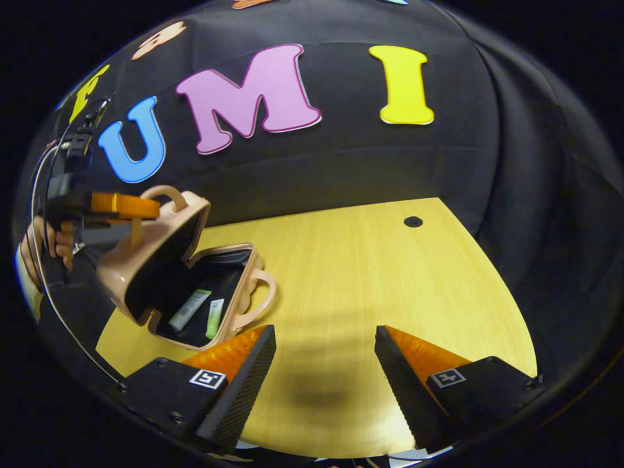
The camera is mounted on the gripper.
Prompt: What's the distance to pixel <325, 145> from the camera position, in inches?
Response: 20.4 inches

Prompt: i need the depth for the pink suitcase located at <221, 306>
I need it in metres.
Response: 0.418 metres

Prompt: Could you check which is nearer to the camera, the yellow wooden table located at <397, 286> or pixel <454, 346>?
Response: Pixel <454, 346>

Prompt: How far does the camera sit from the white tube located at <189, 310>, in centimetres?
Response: 40.5 centimetres

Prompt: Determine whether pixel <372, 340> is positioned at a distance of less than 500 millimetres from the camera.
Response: Yes

